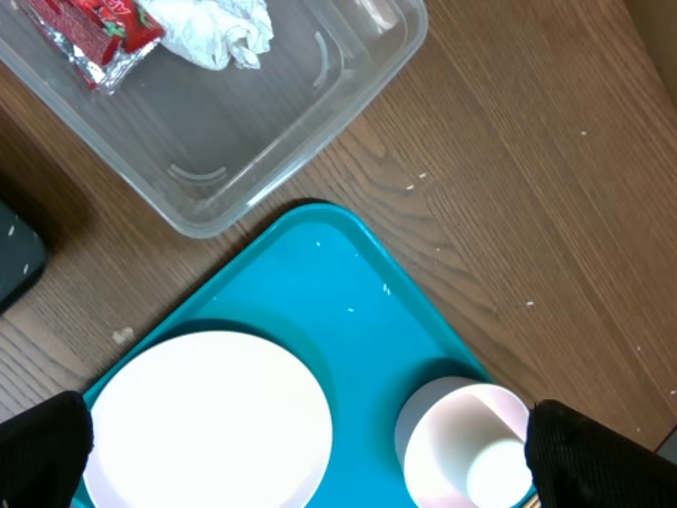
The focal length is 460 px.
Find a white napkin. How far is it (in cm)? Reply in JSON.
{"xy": [219, 28], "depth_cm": 27.7}
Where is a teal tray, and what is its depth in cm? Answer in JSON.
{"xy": [313, 289], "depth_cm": 36.5}
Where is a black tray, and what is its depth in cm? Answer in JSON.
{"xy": [9, 254], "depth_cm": 29.9}
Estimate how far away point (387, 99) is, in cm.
36.0
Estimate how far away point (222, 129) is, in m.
0.329
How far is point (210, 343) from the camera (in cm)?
34.3
